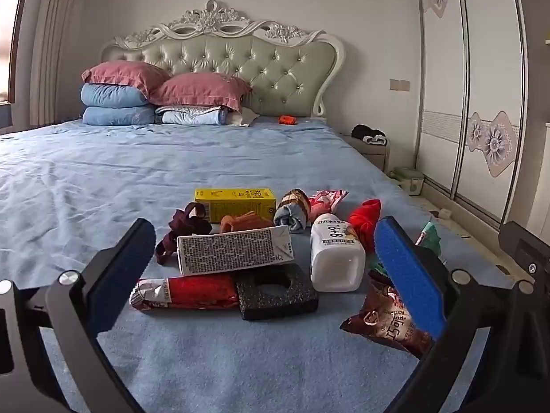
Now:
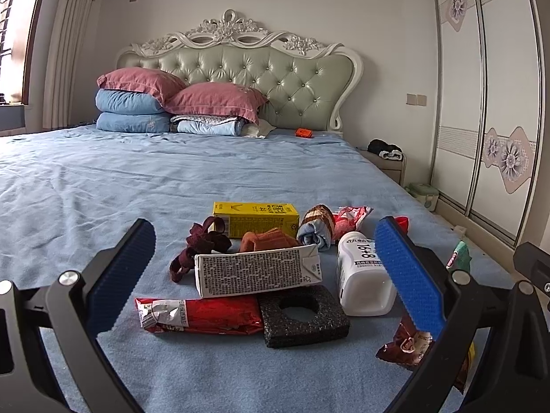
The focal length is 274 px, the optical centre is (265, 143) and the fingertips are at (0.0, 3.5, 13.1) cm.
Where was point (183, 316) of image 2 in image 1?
[167, 293]
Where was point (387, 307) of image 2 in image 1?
[355, 283]
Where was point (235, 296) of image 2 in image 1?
[212, 274]
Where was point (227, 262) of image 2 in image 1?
[204, 242]
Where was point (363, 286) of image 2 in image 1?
[331, 263]
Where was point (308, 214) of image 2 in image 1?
[284, 198]
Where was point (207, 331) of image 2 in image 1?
[188, 306]
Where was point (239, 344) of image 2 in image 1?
[218, 317]
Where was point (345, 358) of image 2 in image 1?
[315, 330]
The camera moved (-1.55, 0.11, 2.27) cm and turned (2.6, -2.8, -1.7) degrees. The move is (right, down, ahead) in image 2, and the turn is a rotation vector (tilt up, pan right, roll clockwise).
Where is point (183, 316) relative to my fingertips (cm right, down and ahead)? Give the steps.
In image 1: (167, 293)
Lens distortion: too large to triangulate
Estimated depth ≈ 17.3 cm
Right of the camera ≈ -6.3 cm
Down from the camera ≈ 13.2 cm
From the fingertips = (right, down, depth) - fingertips = (-6.3, 13.2, 17.3) - (0.0, 3.5, 13.1) = (-6.3, 9.7, 4.2) cm
Between the fingers? no
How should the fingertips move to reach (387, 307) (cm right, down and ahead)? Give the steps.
In image 1: (355, 283)
Lens distortion: too large to triangulate
Estimated depth ≈ 19.4 cm
Right of the camera ≈ 10.9 cm
Down from the camera ≈ 14.5 cm
From the fingertips = (right, down, depth) - fingertips = (10.9, 14.5, 19.4) - (0.0, 3.5, 13.1) = (10.9, 11.0, 6.3) cm
Between the fingers? no
